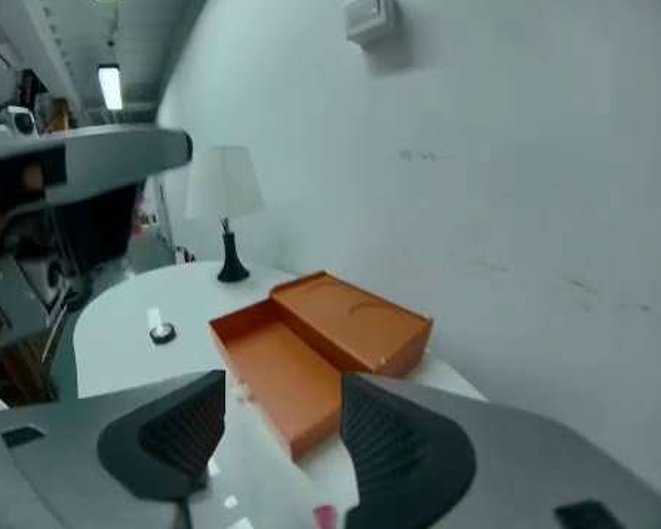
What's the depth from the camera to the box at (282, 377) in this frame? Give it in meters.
approx. 0.298 meters
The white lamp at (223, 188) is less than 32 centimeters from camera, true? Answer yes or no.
no
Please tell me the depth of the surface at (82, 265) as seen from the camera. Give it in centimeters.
approx. 9.7 centimeters
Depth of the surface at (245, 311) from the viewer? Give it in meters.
approx. 0.365 meters
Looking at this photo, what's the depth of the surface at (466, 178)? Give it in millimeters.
approx. 305 millimeters
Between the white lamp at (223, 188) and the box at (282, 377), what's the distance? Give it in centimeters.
approx. 39.8 centimeters
